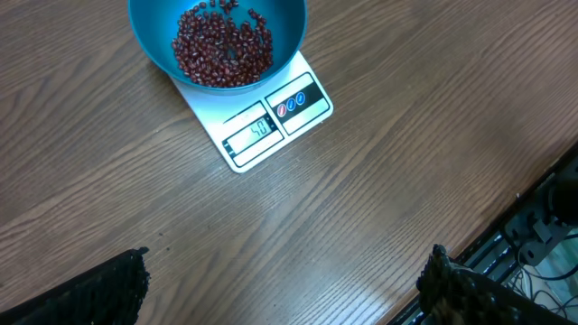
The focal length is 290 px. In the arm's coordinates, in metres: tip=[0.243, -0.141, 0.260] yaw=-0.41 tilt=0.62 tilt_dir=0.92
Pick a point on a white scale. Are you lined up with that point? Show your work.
White scale: at (254, 121)
Going straight down, the gripper lands at: (251, 221)
Gap right in the image ≈ -0.002 m
Gap up in the image ≈ 0.119 m
Image right, in the arm's axes = (cos(yaw), sin(yaw)) = (cos(-0.41), sin(-0.41)) = (0.917, -0.399)
Image up, in the arm's axes = (-sin(yaw), cos(yaw)) = (0.399, 0.917)
Move = gap right · image right + gap up · image up = -0.002 · (0.917, -0.399) + 0.119 · (0.399, 0.917) = (0.046, 0.110) m
New position = tip + move = (0.243, -0.141) + (0.046, 0.110) = (0.289, -0.031) m
Length of the move = √(0.046² + 0.110²) = 0.119 m
Lined up (within 0.02 m)? 0.119 ≥ 0.02, so no
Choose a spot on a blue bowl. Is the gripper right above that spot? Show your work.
Blue bowl: at (153, 13)
Going straight down, the gripper lands at: (251, 221)
Gap right in the image ≈ -0.110 m
Gap up in the image ≈ 0.213 m
Image right, in the arm's axes = (cos(yaw), sin(yaw)) = (cos(-0.41), sin(-0.41)) = (0.917, -0.399)
Image up, in the arm's axes = (-sin(yaw), cos(yaw)) = (0.399, 0.917)
Move = gap right · image right + gap up · image up = -0.110 · (0.917, -0.399) + 0.213 · (0.399, 0.917) = (-0.016, 0.239) m
New position = tip + move = (0.243, -0.141) + (-0.016, 0.239) = (0.227, 0.098) m
Length of the move = √((-0.016)² + 0.239²) = 0.240 m
Lined up (within 0.02 m)? 0.240 ≥ 0.02, so no
